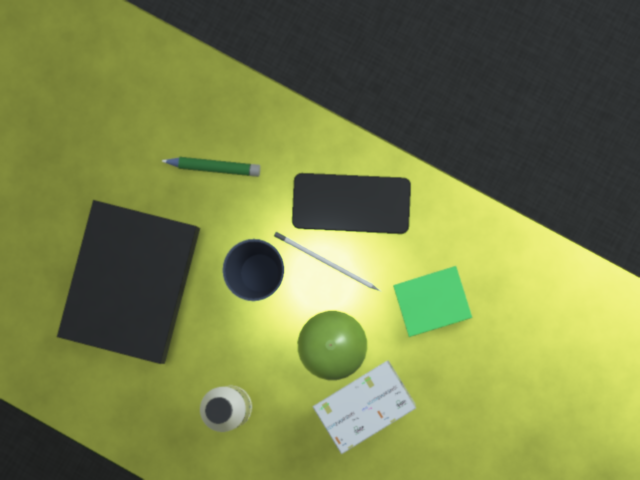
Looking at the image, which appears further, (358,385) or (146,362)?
(146,362)

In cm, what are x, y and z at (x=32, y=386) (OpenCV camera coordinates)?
(-34.9, 17.8, 200.2)

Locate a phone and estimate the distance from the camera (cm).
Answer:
(351, 203), 198.8 cm

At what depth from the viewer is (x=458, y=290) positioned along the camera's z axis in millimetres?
1945

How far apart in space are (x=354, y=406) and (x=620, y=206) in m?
1.112

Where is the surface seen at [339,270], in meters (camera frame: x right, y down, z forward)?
(0.023, 0.037, 1.984)

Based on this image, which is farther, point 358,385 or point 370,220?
point 370,220

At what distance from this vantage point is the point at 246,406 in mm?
1922

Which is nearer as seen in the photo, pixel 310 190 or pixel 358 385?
pixel 358 385

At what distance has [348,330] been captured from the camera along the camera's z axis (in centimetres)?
191.6

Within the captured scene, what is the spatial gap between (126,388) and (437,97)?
1.034 metres

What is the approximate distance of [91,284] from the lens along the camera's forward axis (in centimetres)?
197.0

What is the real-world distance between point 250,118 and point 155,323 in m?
0.275

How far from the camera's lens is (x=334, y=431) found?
182.4 centimetres

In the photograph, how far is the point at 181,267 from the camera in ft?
6.447

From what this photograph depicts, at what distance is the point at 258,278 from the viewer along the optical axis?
199.2 centimetres

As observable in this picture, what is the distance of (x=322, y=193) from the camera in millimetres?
1990

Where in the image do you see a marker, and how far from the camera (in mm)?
[215, 166], 1993 mm

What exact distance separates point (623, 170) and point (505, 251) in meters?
0.885
